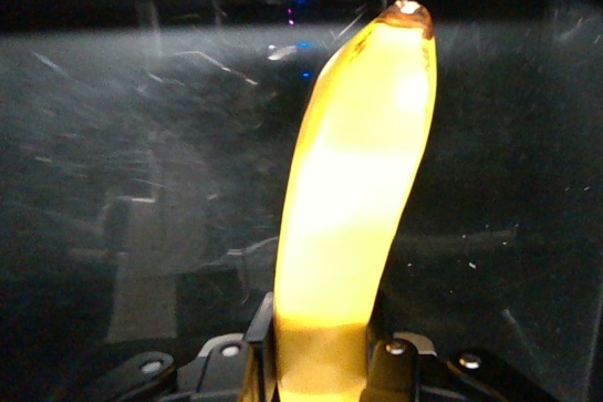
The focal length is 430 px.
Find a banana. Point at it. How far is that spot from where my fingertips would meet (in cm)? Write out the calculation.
Where the fingertips would meet: pixel (325, 316), depth ≈ 16.4 cm
Banana: pixel (362, 141), depth ≈ 11.4 cm
Ahead = object depth - fingertip depth = 11.4 - 16.4 = -5.0 cm
Right of the fingertips ≈ 1.3 cm
Down from the fingertips ≈ -6.6 cm
Straight-line distance = sqrt(ahead^2 + right^2 + down^2) = sqrt((-5.0)^2 + 1.3^2 + (-6.6)^2) = 8.4 cm
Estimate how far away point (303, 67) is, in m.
0.159
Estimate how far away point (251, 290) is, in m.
0.187
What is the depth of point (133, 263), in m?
0.179
